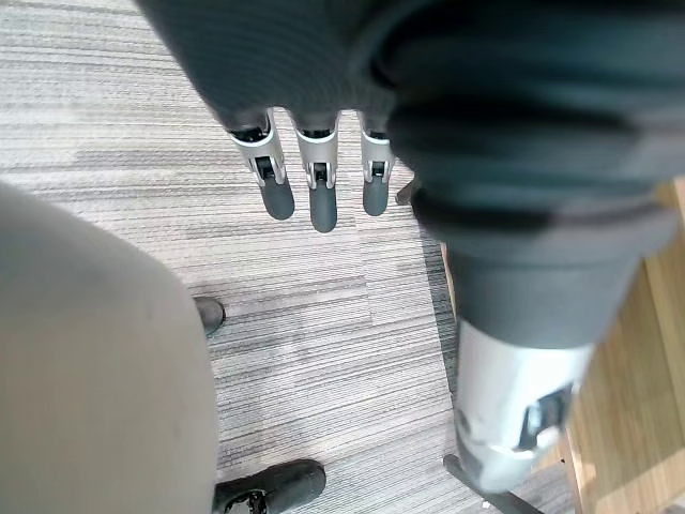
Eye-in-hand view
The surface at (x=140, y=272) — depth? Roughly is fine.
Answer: 7 inches
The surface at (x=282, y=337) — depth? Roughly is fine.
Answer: 22 inches
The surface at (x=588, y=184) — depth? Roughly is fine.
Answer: 2 inches
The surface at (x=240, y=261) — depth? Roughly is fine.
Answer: 22 inches
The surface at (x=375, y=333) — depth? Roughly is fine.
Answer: 25 inches
